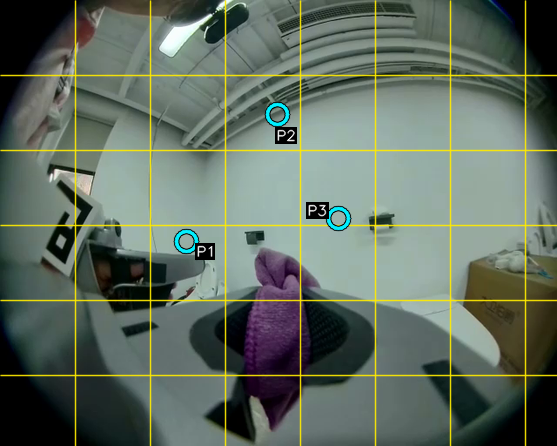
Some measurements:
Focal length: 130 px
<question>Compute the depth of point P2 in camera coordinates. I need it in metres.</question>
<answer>1.4</answer>
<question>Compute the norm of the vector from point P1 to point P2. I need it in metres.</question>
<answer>2.1</answer>
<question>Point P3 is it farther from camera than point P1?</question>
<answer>no</answer>
